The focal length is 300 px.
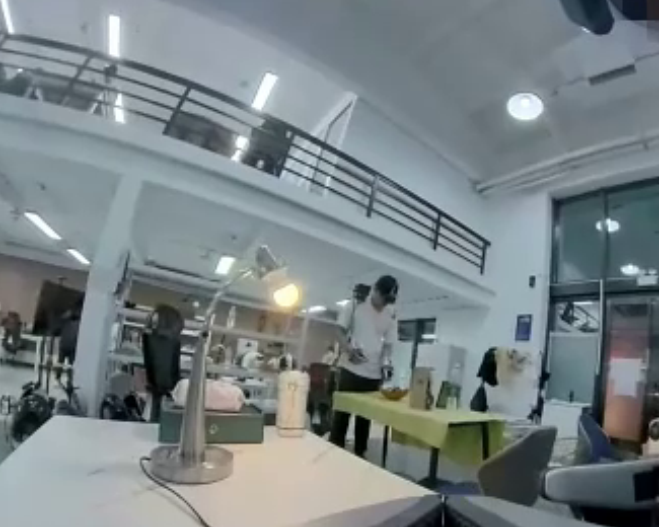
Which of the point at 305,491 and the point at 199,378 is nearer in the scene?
the point at 305,491

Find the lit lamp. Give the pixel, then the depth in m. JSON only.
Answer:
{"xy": [195, 418], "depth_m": 0.506}

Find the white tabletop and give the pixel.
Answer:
[55,511]

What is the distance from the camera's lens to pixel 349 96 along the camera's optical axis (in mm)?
4781

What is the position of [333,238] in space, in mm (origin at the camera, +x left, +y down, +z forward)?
(-42, -290, 3670)

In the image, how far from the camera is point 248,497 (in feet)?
1.292

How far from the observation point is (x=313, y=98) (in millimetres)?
5355

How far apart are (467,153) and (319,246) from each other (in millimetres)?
3336

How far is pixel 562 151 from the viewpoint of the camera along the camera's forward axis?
3938 millimetres

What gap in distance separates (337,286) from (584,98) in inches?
186.27

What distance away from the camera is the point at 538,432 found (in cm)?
82.3

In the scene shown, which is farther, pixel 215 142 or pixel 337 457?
pixel 215 142

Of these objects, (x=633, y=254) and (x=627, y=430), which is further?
(x=633, y=254)

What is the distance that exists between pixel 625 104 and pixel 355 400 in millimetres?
5058

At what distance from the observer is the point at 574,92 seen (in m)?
3.226

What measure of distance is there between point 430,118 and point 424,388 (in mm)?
4576

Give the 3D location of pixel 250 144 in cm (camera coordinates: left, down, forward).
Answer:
(97.3, -141.7, 388.6)

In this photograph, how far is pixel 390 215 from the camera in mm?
4384

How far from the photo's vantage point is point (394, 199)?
4.276 metres
